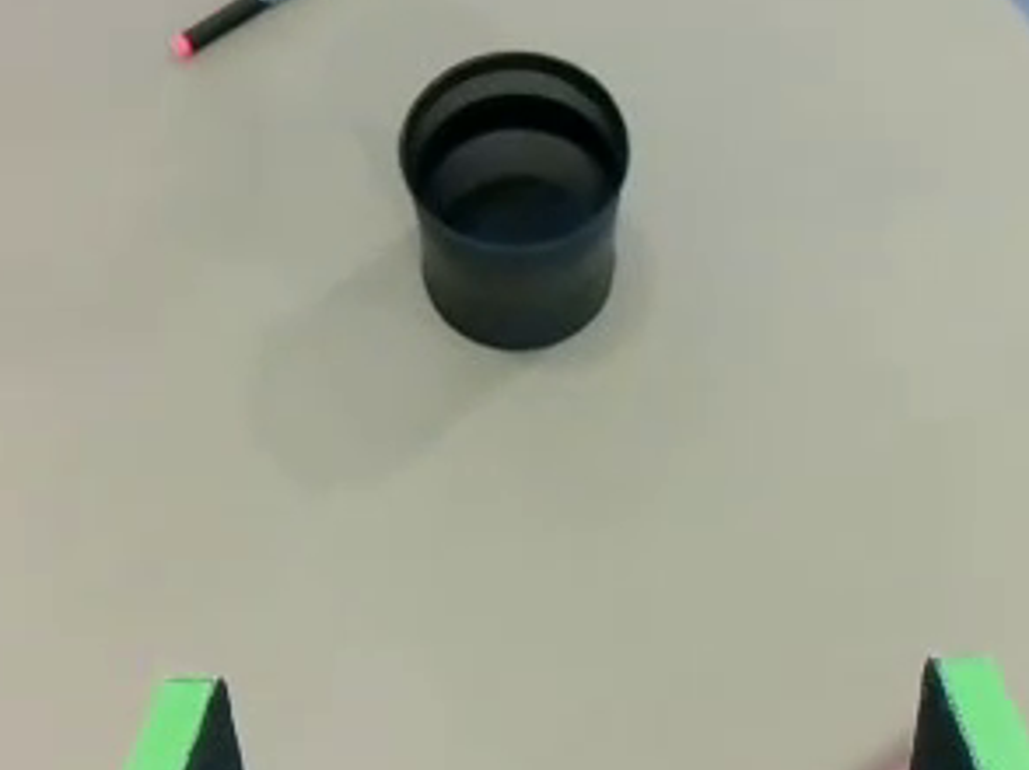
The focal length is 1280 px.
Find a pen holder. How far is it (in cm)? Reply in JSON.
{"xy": [512, 141], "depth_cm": 51.7}
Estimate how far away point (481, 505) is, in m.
0.504
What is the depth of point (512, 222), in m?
0.539
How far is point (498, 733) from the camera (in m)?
0.471
